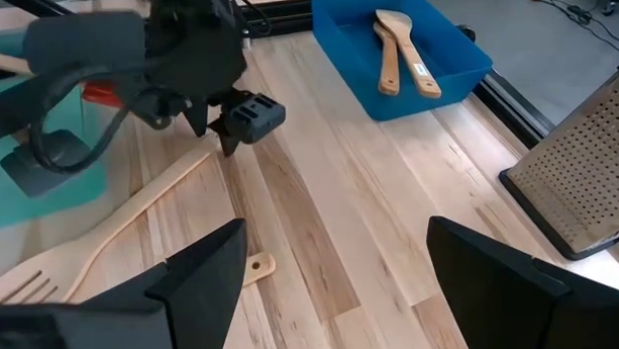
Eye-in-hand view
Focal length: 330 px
### Measured from the camera, is point 237,157 farther than point 228,227?
yes

### In terms of distance from the camera, by what margin does point 403,167 exceed point 320,276? No need to be exact.
Point 403,167 sits 9 centimeters further back.

### Is point 233,232 out past 7 centimeters from the camera?
yes

### If you measured straight from point 237,157 to point 228,227 with a ruler, what would you get? No need to be exact.
Somewhere around 32 centimeters.

### Quick one: point 552,10 or point 227,53, which is farther out from the camera?
My answer is point 552,10.

